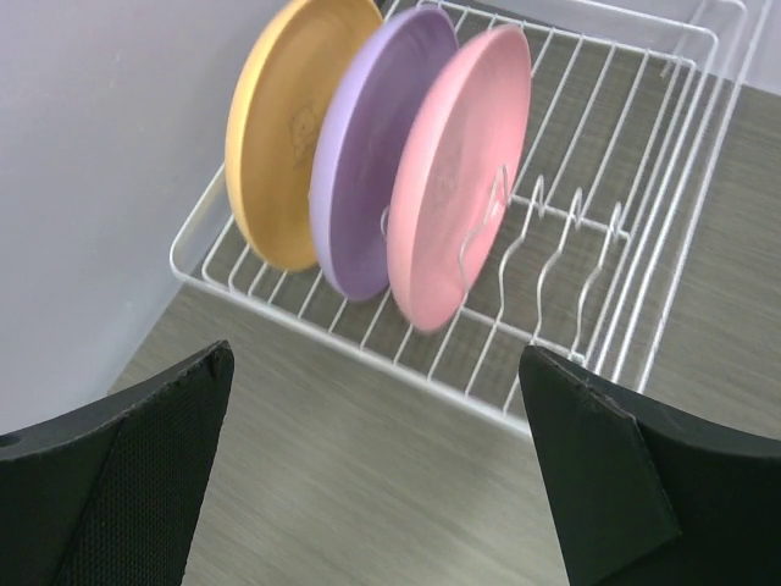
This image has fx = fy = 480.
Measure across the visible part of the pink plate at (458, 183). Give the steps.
Physical span ≈ 17.2 cm
Opposite edges: (411, 322), (502, 26)
Span in the image = √((502 − 411)² + (322 − 26)²) = 310 px
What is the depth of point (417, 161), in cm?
23.7
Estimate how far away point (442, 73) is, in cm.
24.6
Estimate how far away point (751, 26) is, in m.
0.395
